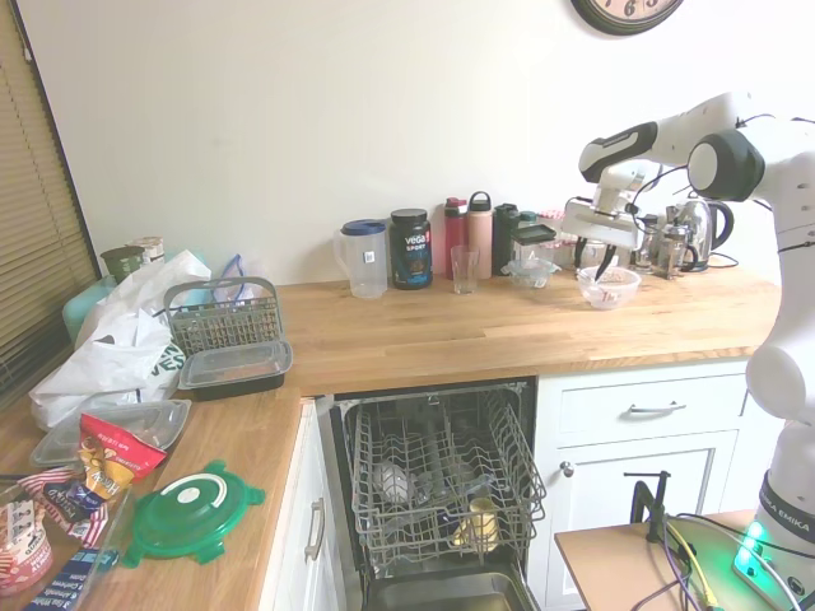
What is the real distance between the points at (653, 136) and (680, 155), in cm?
6.1
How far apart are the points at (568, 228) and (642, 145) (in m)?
0.353
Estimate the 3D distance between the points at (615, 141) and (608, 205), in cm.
21.1
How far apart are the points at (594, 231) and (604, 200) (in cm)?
8.0
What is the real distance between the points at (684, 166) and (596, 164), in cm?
19.4
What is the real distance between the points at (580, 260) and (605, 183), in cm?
22.3
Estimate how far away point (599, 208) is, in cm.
122.5
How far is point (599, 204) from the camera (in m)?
1.224
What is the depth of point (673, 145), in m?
0.912
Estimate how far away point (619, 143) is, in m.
1.021
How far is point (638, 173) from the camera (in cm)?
110.3
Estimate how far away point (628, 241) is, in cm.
121.8
